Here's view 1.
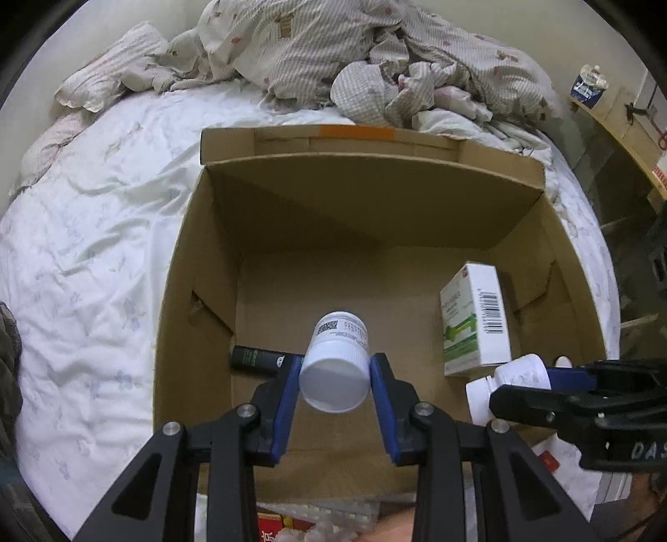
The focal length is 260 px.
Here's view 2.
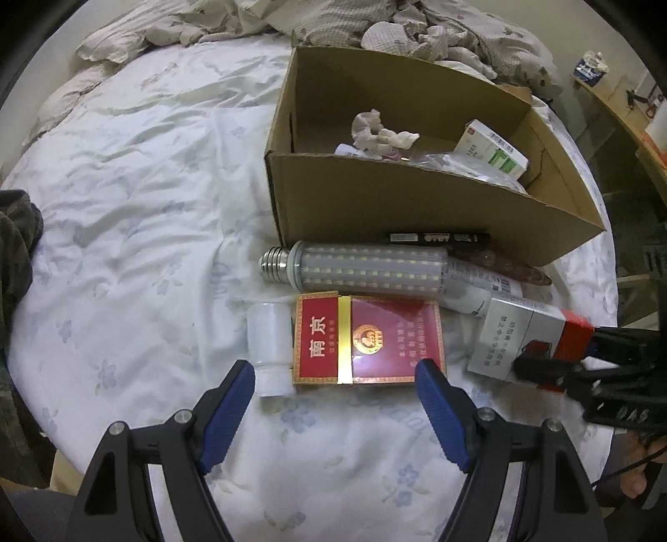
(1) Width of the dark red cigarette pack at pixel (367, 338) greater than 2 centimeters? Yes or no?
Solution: Yes.
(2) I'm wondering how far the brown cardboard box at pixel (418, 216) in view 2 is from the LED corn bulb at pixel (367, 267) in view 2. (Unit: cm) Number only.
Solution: 4.4
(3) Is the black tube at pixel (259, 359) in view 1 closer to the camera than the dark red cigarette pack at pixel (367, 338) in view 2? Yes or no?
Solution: No.
